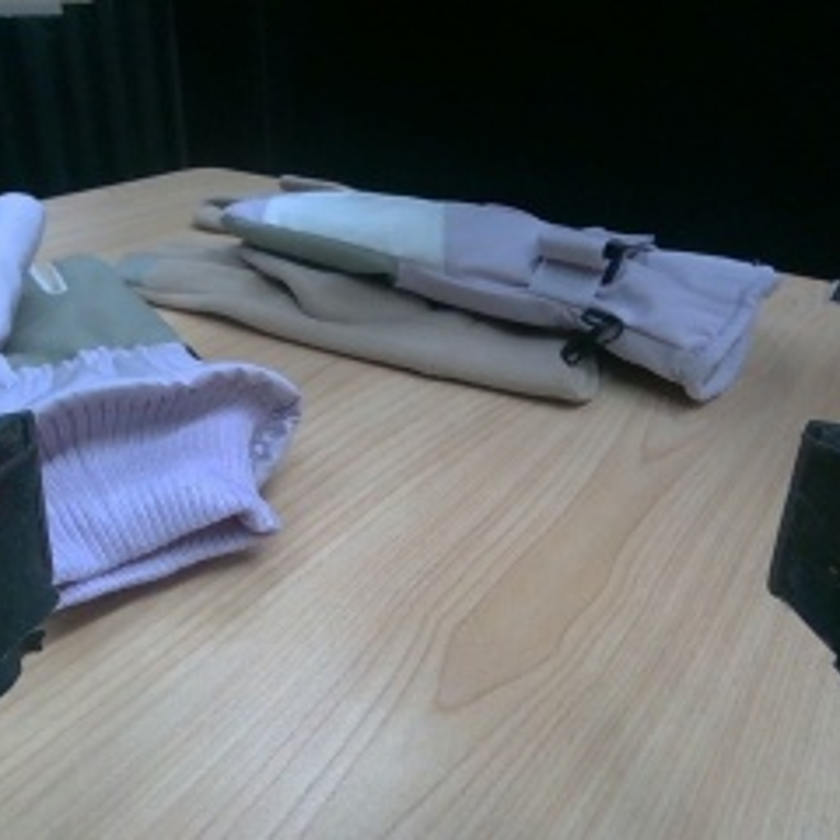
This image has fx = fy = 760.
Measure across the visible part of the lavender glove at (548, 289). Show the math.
True size ≈ 23.3 cm
Endpoints: (223, 213), (748, 336)
Size in the image = √((748 − 223)² + (336 − 213)²) = 539 px
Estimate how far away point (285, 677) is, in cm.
17.0
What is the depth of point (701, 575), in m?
0.200
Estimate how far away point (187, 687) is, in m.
0.167
